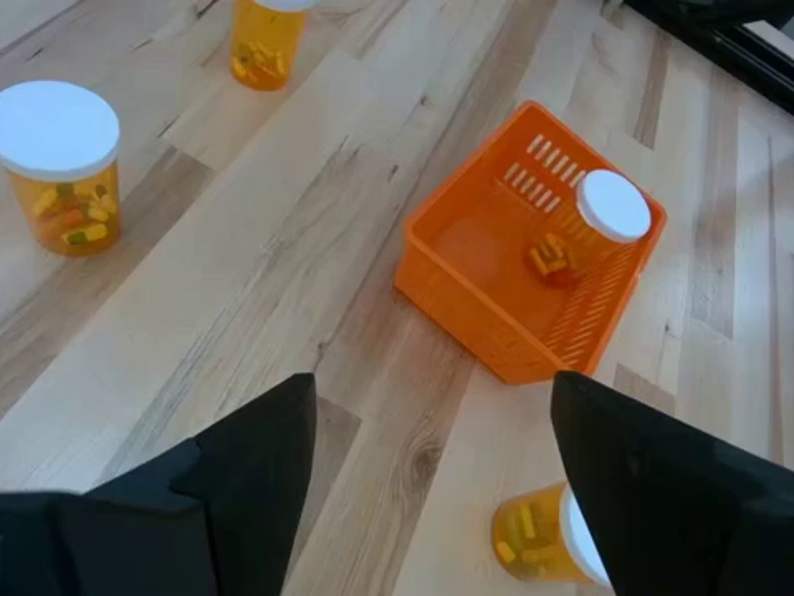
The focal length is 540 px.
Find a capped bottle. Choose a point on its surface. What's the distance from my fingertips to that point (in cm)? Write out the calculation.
Where the fingertips would meet: at (441, 396), depth ≈ 11.0 cm
Capped bottle: at (617, 209), depth ≈ 29.6 cm
Ahead = object depth - fingertip depth = 29.6 - 11.0 = 18.6 cm
Right of the fingertips ≈ 11.5 cm
Down from the fingertips ≈ -7.1 cm
Straight-line distance = √(ahead² + right² + down²) = √(18.6² + 11.5² + (-7.1)²) = 23.0 cm
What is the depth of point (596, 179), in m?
0.301
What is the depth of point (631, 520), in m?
0.077
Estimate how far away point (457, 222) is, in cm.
34.1
